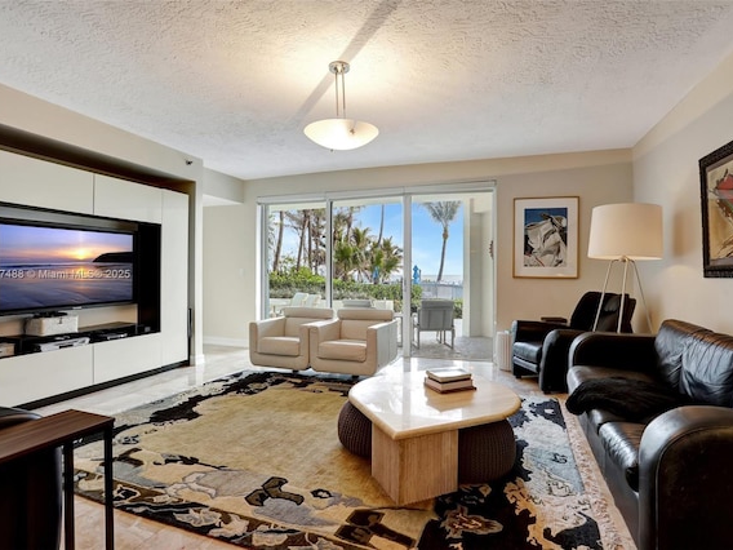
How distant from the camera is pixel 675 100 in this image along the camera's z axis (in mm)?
3188

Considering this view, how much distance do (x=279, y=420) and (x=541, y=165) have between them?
13.6 feet

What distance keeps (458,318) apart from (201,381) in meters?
3.25

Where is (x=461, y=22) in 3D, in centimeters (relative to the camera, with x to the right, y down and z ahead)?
(55, -144, 222)

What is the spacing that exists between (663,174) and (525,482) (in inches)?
126

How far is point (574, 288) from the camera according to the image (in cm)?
465

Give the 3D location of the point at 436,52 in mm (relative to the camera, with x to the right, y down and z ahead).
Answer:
(462, -1453, 2534)

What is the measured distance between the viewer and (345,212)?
18.9ft

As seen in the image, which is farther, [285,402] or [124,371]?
[124,371]

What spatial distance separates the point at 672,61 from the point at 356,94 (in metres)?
2.25

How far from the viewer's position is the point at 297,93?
3146 millimetres

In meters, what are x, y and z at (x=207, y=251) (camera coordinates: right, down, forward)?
(-2.63, -0.39, 6.55)

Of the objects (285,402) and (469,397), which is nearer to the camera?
(469,397)

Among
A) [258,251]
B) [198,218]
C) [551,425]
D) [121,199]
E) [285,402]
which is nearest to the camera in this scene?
[551,425]

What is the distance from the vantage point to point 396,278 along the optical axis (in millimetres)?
5431

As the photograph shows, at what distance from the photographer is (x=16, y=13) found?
2249 millimetres

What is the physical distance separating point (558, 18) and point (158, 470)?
339 cm

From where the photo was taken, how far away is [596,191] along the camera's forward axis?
4.55 metres

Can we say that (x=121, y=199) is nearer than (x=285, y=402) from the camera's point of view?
No

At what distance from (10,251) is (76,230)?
587 millimetres

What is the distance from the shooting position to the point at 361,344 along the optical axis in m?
4.02

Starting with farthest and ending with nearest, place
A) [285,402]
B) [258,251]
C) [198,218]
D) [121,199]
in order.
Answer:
[258,251], [198,218], [121,199], [285,402]

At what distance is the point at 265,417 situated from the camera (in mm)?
3031
